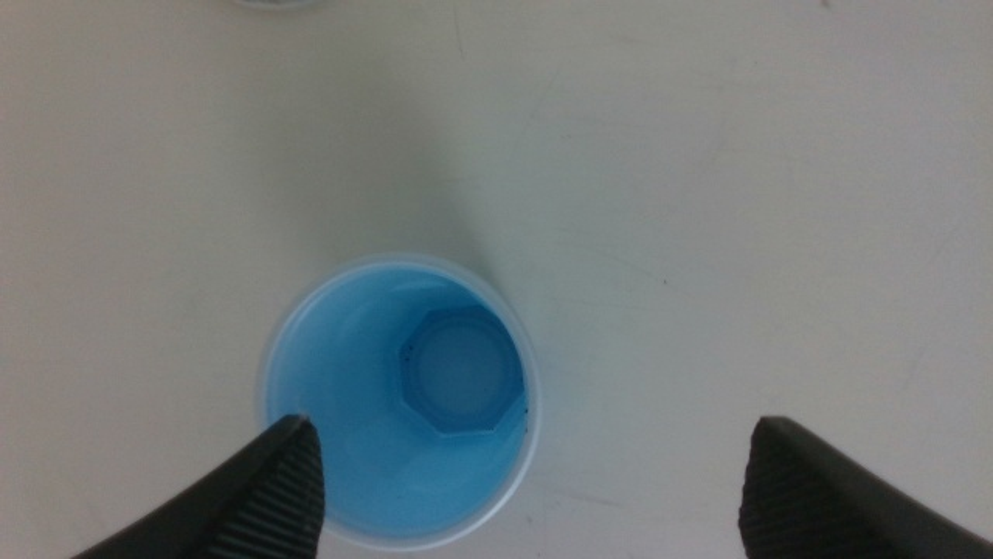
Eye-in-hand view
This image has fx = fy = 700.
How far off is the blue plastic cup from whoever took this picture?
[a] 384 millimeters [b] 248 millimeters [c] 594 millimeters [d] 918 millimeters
[b] 248 millimeters
